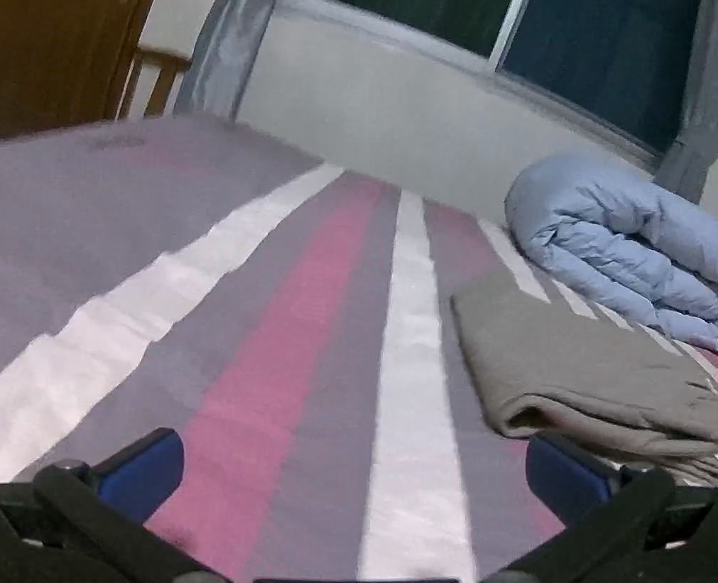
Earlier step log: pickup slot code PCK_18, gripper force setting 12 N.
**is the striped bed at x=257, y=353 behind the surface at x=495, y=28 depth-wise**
no

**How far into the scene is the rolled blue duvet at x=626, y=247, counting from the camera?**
It's roughly 94.6 centimeters from the lens.

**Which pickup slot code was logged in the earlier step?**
PCK_18

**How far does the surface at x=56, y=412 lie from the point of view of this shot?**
Its depth is about 22.4 centimeters.

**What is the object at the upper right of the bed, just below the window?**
It is a puffy light blue quilt, folded or rolled up.

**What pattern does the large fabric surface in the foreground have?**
Wide stripes

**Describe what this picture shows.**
A gripper is held over a bed with a striped cover, with a folded grey-brown cloth and a bundled light blue quilt on the right, beneath a window.

